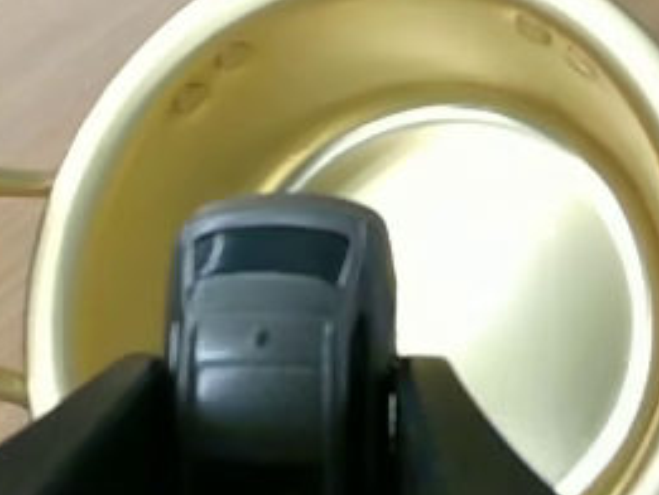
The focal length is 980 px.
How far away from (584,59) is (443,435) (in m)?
0.126

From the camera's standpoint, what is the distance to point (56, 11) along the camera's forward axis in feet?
1.119

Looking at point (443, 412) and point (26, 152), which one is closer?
point (443, 412)

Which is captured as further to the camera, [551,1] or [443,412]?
[551,1]

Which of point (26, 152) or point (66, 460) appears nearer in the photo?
point (66, 460)

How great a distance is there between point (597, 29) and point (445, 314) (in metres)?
0.092

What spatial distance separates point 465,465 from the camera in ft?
0.283

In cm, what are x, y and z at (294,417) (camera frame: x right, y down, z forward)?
(-0.3, 1.7, 10.3)

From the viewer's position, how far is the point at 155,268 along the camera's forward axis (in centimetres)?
25.9

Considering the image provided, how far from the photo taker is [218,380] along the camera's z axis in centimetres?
10.5

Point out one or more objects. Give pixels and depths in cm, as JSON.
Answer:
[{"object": "small dark grey toy car", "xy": [284, 397], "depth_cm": 10.4}, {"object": "pot", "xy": [412, 243], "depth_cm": 26.4}]

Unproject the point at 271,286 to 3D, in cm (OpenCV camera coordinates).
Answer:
(-0.6, 0.4, 10.7)

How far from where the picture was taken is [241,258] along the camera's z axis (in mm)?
109

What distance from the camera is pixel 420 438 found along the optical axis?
9.6 cm

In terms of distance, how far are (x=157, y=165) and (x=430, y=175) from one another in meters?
0.073

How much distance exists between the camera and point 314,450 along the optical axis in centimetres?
10.3

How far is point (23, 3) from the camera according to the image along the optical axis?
1.140ft

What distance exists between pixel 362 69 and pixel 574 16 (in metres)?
0.071
